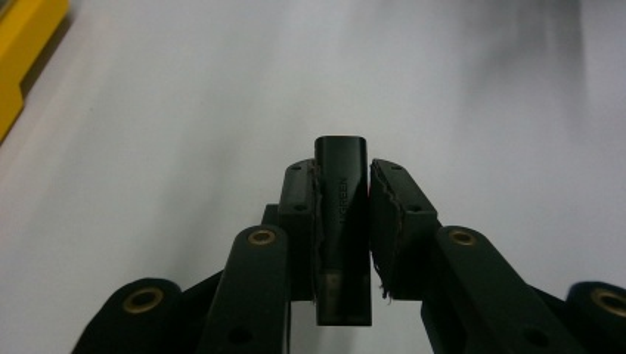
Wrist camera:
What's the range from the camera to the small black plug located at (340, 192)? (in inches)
It's roughly 3.5 in from the lens.
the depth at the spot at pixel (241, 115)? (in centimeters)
Looks like 17.4 cm.
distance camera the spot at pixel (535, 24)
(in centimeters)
Somewhere near 19.6 cm.
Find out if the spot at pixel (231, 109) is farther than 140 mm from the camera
Yes
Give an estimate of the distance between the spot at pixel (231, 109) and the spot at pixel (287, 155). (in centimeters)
Roughly 4.2 cm.
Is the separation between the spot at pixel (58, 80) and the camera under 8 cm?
No
